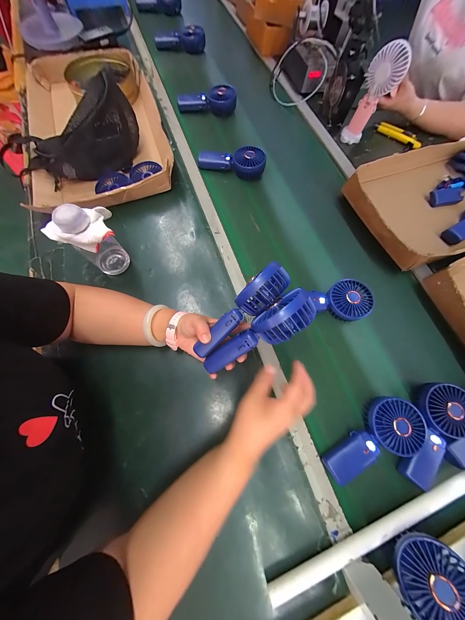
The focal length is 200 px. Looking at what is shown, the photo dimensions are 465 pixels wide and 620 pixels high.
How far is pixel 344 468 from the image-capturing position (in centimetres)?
32.3

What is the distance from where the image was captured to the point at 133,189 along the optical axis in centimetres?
45.7

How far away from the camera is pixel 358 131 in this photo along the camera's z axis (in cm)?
60.2

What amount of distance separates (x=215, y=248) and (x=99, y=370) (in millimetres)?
340

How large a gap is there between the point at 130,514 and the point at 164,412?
0.169 metres

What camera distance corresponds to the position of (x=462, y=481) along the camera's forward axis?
0.316 metres

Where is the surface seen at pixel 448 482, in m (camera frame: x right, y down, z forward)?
(0.352, 0.282, 0.319)

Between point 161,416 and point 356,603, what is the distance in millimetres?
372

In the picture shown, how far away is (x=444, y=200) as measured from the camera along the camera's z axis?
1.755ft

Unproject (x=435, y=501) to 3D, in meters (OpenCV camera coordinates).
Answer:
(0.313, 0.296, 0.302)

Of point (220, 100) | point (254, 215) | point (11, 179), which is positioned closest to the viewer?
point (254, 215)

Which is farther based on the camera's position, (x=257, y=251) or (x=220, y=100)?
(x=220, y=100)

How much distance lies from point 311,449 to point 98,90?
33.86 inches

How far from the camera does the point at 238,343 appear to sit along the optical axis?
281mm

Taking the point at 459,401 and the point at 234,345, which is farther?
the point at 459,401

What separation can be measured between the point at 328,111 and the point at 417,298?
0.649 m

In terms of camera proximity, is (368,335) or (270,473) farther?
(368,335)

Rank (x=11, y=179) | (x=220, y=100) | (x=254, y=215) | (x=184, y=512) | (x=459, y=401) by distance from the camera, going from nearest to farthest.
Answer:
(x=184, y=512)
(x=459, y=401)
(x=254, y=215)
(x=220, y=100)
(x=11, y=179)

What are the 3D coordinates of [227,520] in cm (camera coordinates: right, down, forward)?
(-0.8, 33.1, 30.7)

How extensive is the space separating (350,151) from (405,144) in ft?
0.535

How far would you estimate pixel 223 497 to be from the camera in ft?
0.741

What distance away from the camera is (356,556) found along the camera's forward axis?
0.915ft

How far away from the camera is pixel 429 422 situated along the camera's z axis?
0.339 meters
